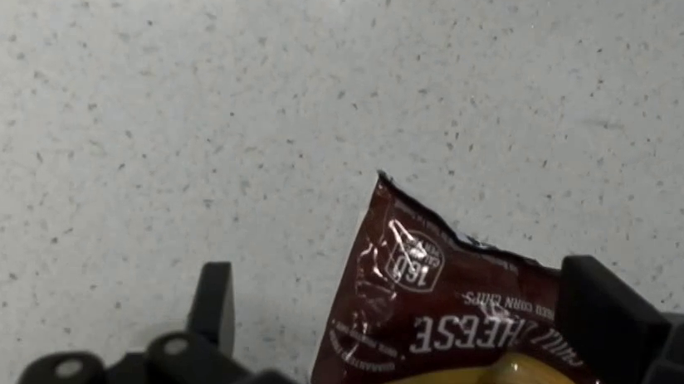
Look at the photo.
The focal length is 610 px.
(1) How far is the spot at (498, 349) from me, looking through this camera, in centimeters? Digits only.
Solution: 20.5
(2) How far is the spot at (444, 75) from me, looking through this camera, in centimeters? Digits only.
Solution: 23.4
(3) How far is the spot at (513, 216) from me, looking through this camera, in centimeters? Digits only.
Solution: 24.4
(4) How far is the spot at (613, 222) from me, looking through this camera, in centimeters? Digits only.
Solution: 25.2
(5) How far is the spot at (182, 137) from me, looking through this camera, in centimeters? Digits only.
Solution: 21.8
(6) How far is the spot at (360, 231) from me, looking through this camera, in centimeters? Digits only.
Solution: 23.1
